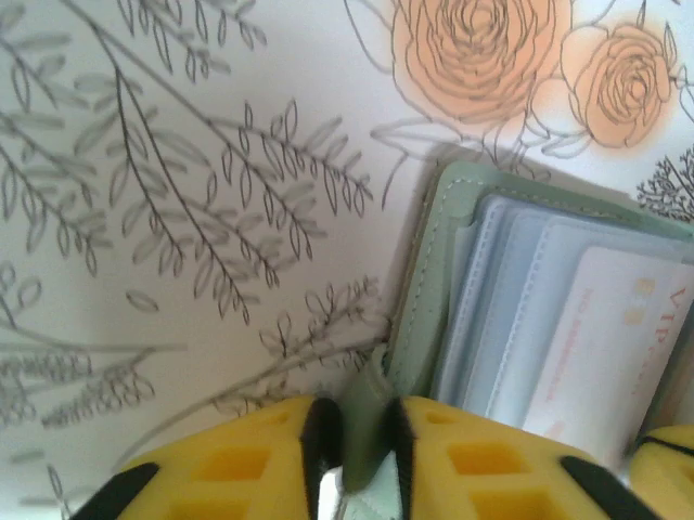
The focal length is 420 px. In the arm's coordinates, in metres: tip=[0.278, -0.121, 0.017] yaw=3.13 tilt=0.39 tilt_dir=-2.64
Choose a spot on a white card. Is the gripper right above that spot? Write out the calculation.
White card: pixel (627, 306)
Going straight down, the gripper lands at: (358, 415)
Gap right in the picture ~ 0.069 m
Gap up in the picture ~ 0.018 m
Picture right, in the arm's axes = (cos(yaw), sin(yaw)) = (cos(3.13), sin(3.13)) = (-1.000, 0.012)
Picture up, in the arm's axes = (-sin(yaw), cos(yaw)) = (-0.012, -1.000)
Move = gap right * picture right + gap up * picture up = 0.069 * (-1.000, 0.012) + 0.018 * (-0.012, -1.000) = (-0.069, -0.017) m
Goal = tip + move = (0.278, -0.121) + (-0.069, -0.017) = (0.209, -0.138) m
Distance to move = sqrt((-0.069)**2 + (-0.017)**2) = 0.071 m
Lined up (within 0.02 m)? 0.071 >= 0.02, so no
